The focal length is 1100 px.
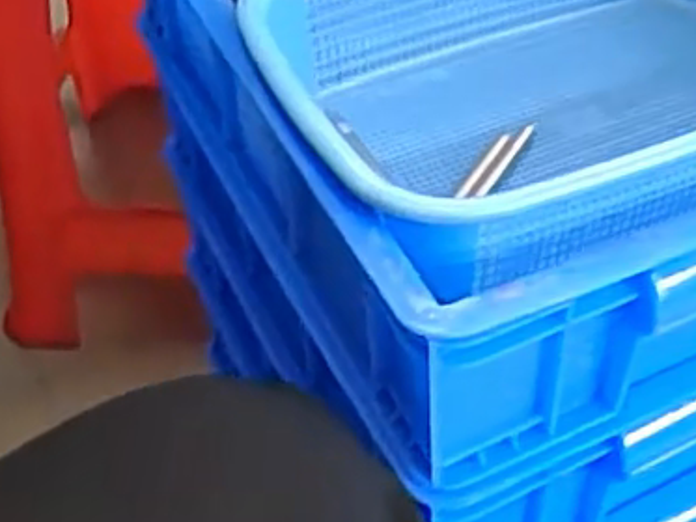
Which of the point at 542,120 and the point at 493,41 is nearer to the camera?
the point at 542,120

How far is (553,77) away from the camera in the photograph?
0.572m

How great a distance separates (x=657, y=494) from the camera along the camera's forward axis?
564 mm

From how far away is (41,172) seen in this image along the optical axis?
3.094 ft

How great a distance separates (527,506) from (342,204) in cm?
19.9

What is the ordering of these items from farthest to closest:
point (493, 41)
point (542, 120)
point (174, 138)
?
point (174, 138)
point (493, 41)
point (542, 120)

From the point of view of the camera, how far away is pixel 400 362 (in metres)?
0.474

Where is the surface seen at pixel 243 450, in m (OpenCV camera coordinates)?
(-0.035, 0.066, 0.405)

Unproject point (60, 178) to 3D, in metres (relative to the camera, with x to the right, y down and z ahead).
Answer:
(-0.228, -0.069, 0.939)

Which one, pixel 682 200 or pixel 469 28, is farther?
pixel 469 28

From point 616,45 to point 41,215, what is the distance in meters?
0.559

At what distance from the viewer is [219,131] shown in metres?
0.593

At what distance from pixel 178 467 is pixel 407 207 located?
11.9cm

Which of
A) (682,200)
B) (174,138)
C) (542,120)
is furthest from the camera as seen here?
(174,138)

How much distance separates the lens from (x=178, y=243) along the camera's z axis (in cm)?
96.9

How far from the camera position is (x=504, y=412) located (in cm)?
45.0

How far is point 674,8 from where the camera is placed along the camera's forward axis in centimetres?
58.2

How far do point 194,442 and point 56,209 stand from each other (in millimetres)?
591

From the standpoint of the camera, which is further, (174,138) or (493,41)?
(174,138)

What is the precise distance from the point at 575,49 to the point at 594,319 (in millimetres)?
219

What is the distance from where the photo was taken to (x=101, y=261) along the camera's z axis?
984mm

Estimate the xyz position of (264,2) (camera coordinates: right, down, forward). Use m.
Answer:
(-0.038, -0.120, 0.516)

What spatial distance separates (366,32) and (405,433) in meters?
0.214
